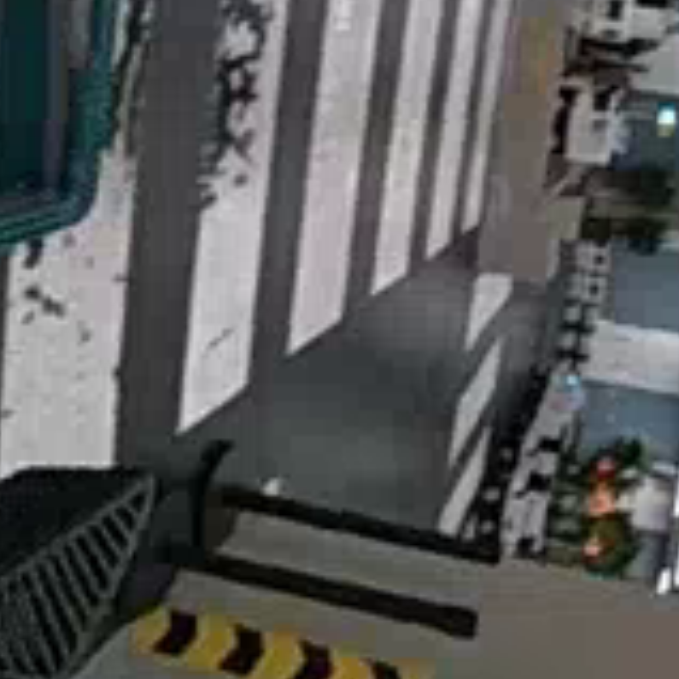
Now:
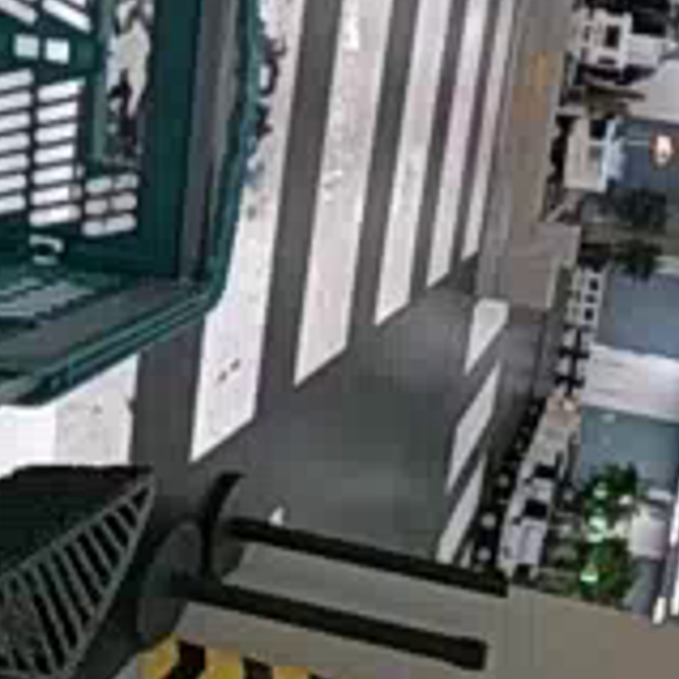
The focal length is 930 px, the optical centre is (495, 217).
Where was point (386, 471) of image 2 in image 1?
[386, 443]
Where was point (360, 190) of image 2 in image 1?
[354, 161]
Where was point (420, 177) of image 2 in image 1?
[417, 148]
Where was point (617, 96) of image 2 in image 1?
[620, 68]
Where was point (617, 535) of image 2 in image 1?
[620, 508]
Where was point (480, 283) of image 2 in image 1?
[481, 257]
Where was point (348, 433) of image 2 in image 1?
[345, 405]
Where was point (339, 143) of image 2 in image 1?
[331, 112]
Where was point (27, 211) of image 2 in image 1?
out of view
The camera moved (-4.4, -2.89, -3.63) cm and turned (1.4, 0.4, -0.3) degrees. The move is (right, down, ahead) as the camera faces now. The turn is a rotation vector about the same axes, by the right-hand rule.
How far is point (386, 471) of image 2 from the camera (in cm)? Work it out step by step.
In image 1: (386, 443)
Lens distortion: small
Corrected for the turn = (386, 443) rotated by (-1.4, -0.4, 0.3) degrees = (377, 467)
Parallax in x = 377 - 386 = -9 px, too small to triangulate
Depth ≈ 493.6 cm
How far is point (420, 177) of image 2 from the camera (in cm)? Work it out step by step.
In image 1: (417, 148)
Lens distortion: small
Corrected for the turn = (417, 148) rotated by (-1.4, -0.4, 0.3) degrees = (411, 170)
Parallax in x = 411 - 420 = -9 px, too small to triangulate
Depth ≈ 446.3 cm
